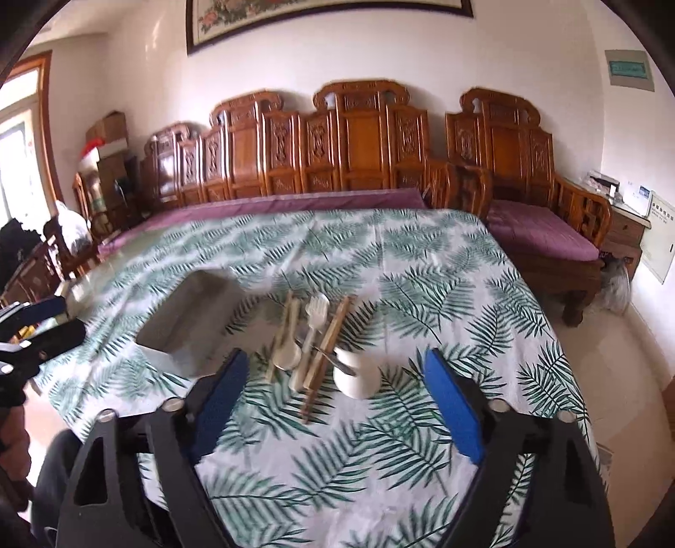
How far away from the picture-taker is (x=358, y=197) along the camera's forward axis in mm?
1222

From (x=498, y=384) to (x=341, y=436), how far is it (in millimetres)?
203

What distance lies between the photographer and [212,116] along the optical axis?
1263 millimetres

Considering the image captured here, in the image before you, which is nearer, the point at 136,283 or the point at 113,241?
the point at 136,283

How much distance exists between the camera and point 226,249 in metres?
0.631

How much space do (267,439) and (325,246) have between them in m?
0.437

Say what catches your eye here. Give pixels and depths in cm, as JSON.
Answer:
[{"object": "small white cup", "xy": [360, 372], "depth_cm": 28.5}, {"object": "utensils", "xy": [307, 350], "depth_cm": 33.9}]

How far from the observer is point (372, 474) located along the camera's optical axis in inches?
8.03

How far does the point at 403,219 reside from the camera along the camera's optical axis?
2.257 feet

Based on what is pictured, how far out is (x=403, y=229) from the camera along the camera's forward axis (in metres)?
0.637

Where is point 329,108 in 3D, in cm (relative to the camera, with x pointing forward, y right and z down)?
(117.8, -3.6, -95.7)

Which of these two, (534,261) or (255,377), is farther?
(534,261)

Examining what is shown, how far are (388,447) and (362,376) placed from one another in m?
0.087

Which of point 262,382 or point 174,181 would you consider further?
point 174,181

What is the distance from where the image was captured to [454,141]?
3.678 ft

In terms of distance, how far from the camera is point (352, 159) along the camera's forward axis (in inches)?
49.95

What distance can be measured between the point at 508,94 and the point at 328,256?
143.0cm

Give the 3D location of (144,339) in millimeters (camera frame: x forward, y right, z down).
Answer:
(329, -309, 89)
